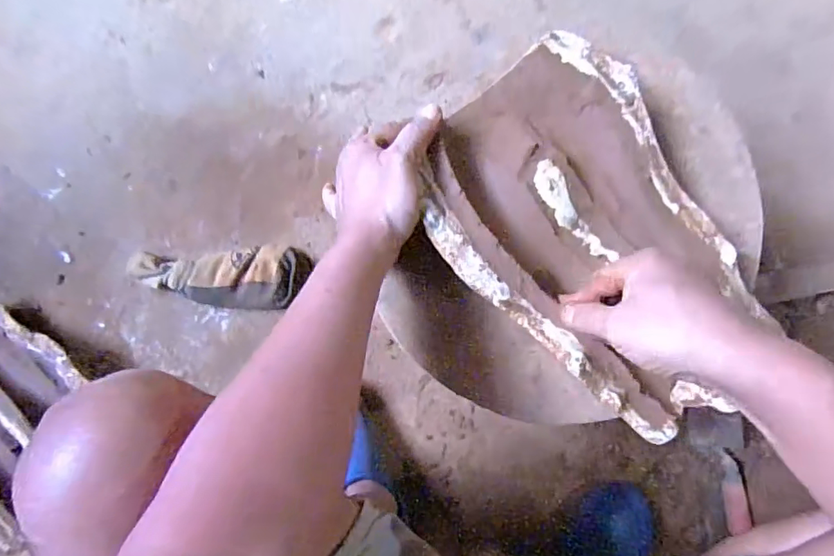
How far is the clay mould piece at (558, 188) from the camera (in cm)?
42.6
